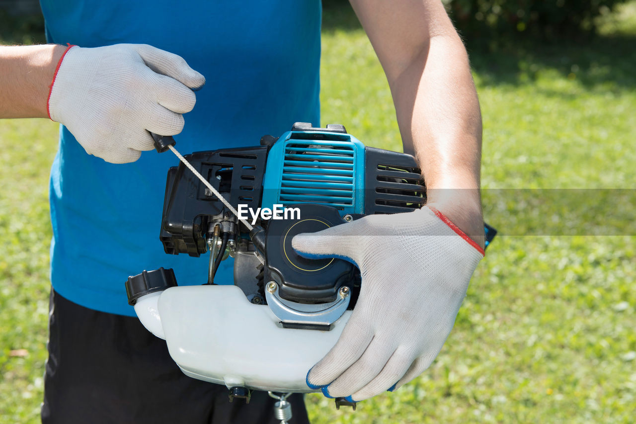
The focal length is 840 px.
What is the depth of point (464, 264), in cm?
71.7
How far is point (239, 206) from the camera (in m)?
0.72
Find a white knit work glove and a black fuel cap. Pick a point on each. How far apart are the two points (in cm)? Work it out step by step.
White knit work glove: pixel (392, 298), depth ≈ 68.2 cm
Black fuel cap: pixel (149, 283), depth ≈ 73.3 cm
Difference across the image ≈ 20.8 cm
Depth difference = 73.3 − 68.2 = 5.1 cm
Straight-line distance = √(difference across the image² + depth difference²) = √(20.8² + 5.1²) = 21.4 cm
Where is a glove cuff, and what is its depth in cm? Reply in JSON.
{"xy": [54, 79], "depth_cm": 73.6}
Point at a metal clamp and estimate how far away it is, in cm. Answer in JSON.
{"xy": [306, 308], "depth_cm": 68.3}
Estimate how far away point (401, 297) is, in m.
0.68
